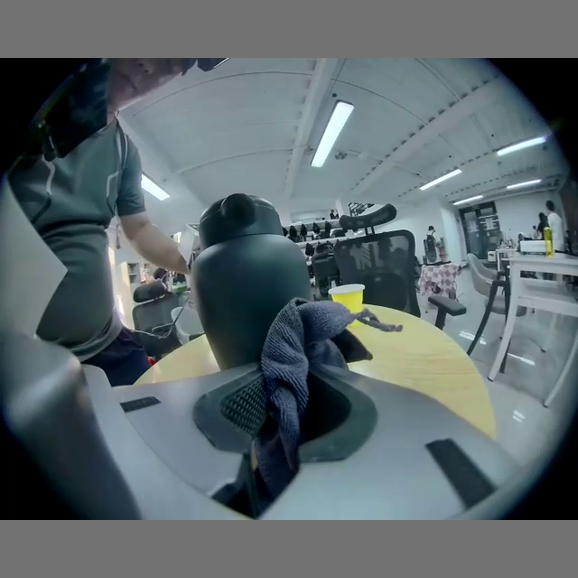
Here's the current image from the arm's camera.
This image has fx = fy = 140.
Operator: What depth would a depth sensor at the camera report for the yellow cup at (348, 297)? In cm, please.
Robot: 25 centimetres
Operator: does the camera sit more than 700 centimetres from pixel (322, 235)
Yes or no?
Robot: No
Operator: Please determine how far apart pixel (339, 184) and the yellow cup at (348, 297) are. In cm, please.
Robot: 399 centimetres
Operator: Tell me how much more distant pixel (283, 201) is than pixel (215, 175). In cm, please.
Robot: 131 centimetres
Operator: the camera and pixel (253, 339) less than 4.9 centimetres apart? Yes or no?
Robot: No
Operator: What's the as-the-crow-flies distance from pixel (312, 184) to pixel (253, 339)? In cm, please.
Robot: 377 centimetres
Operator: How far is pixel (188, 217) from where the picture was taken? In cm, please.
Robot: 264 centimetres
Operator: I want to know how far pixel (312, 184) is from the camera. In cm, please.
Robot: 272 centimetres
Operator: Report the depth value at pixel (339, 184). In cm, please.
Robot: 283 centimetres
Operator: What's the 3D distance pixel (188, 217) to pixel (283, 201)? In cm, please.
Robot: 246 centimetres
